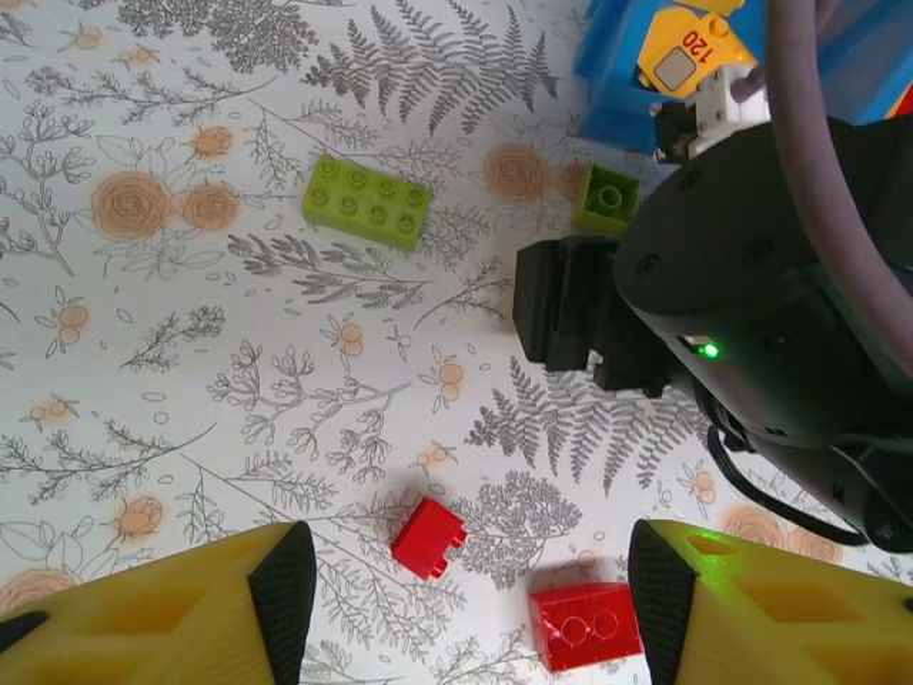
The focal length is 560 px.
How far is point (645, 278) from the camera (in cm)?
13.4
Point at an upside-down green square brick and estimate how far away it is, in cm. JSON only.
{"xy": [607, 199], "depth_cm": 32.5}
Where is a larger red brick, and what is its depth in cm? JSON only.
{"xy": [585, 625], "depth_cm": 26.5}
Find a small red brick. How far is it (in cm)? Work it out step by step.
Location: (428, 537)
Endpoints: (409, 570), (449, 510)
Apparent size = √((449 - 409)² + (570 - 510)²) = 72 px
Physical size ≈ 3.2 cm
Depth = focal length · physical size / apparent size = 560 · 3.2 / 72 = 24.9 cm
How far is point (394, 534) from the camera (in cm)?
28.2
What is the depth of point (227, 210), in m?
0.304
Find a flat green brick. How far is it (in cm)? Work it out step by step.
Location: (364, 201)
Endpoints: (308, 186), (423, 220)
Apparent size = √((423 - 308)² + (220 - 186)²) = 120 px
Physical size ≈ 6.3 cm
Depth = focal length · physical size / apparent size = 560 · 6.3 / 120 = 29.4 cm
